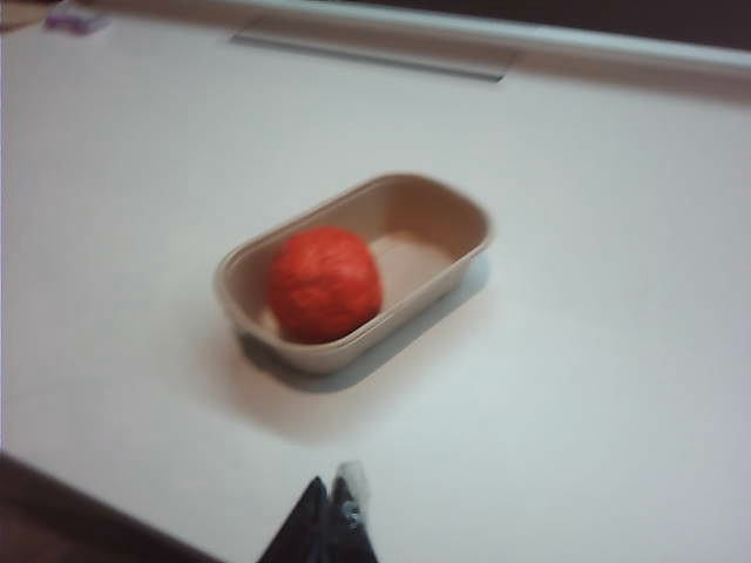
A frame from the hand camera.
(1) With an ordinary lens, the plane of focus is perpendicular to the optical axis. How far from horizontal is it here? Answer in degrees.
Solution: 45 degrees
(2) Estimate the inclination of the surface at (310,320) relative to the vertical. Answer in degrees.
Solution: 23 degrees
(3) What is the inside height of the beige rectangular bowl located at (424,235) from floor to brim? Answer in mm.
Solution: 46 mm
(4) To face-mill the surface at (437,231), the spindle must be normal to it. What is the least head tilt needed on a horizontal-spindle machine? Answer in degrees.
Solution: 22 degrees
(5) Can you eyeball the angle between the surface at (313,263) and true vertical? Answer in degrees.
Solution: 76 degrees
